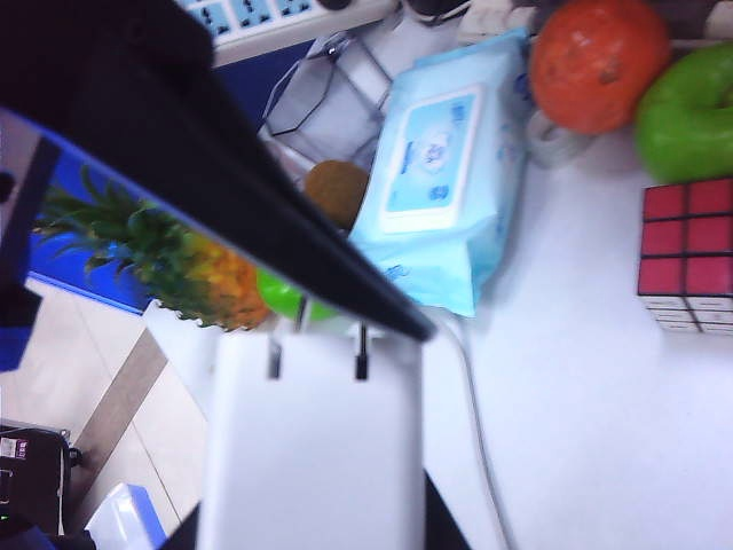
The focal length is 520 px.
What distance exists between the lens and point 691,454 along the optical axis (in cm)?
25.2

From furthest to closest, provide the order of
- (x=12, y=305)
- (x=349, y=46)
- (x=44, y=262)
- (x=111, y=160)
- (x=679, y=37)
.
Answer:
1. (x=44, y=262)
2. (x=349, y=46)
3. (x=679, y=37)
4. (x=12, y=305)
5. (x=111, y=160)

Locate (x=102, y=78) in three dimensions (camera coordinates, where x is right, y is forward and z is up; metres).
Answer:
(-0.036, 0.069, 0.026)

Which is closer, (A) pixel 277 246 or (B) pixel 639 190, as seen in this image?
(A) pixel 277 246

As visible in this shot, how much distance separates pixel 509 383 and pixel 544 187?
0.139 m

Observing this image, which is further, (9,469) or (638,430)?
(9,469)

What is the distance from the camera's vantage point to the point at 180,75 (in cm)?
10.4

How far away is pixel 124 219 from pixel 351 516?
381 millimetres

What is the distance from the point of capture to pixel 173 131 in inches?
2.74

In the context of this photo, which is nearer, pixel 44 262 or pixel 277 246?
pixel 277 246

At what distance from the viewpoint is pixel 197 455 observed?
1535 mm

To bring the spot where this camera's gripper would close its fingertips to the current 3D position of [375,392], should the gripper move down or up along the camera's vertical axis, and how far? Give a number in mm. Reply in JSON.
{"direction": "up", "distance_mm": 20}

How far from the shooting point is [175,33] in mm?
107

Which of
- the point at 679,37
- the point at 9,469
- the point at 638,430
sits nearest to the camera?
the point at 638,430

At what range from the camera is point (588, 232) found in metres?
0.330

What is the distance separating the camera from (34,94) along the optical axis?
0.067 meters

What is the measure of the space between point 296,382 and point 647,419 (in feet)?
0.836

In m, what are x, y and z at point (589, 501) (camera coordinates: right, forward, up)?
(0.112, 0.272, -0.119)

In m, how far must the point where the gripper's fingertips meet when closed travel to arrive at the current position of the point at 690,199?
0.225

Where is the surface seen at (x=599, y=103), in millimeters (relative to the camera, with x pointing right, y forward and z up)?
(125, 289, 94)

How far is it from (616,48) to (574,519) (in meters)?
0.248

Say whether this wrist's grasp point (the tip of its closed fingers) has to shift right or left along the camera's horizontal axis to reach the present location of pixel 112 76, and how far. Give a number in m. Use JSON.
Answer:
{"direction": "left", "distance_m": 0.026}

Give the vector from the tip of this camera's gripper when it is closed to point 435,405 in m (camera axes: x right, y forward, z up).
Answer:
(0.051, 0.255, -0.052)

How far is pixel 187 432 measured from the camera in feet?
5.285

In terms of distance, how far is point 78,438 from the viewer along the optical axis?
6.708ft

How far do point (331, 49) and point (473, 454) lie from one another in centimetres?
31.9
